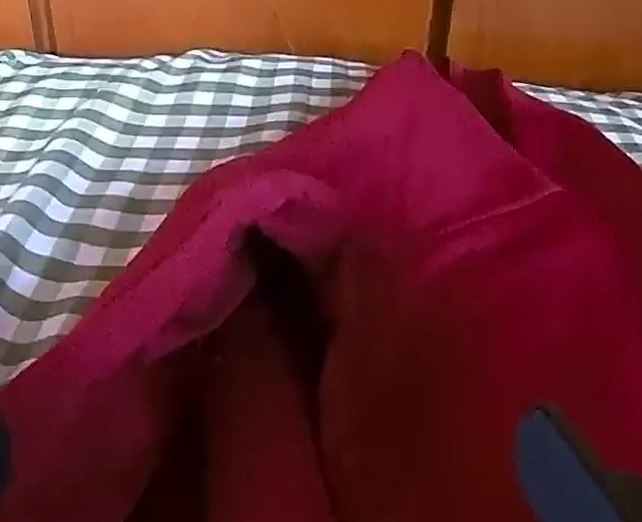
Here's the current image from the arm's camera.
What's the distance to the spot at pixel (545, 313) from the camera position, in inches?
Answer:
Approx. 10.3 inches
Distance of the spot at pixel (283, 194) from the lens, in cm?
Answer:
Approx. 19.2 centimeters
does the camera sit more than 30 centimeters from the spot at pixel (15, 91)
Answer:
Yep
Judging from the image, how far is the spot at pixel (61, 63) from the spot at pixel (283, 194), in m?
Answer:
Approx. 0.397 meters
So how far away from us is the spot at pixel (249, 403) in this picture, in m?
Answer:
Approx. 0.213 meters
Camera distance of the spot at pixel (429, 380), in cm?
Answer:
Approx. 23.0 centimeters
